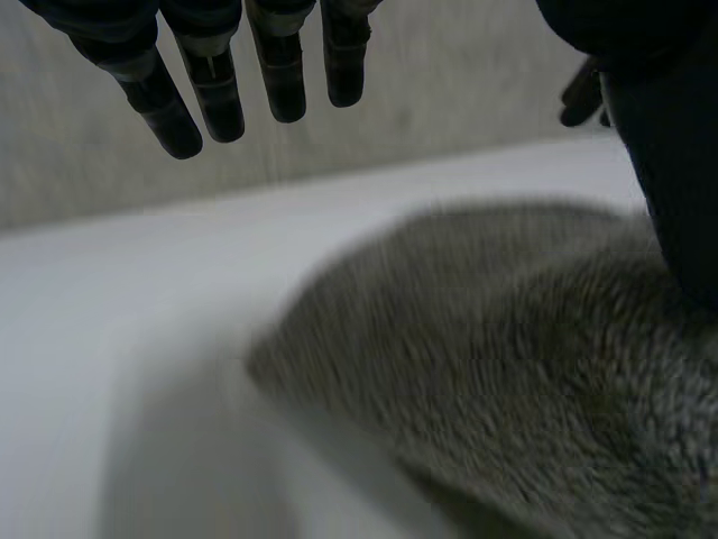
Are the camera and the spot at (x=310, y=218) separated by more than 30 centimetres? yes
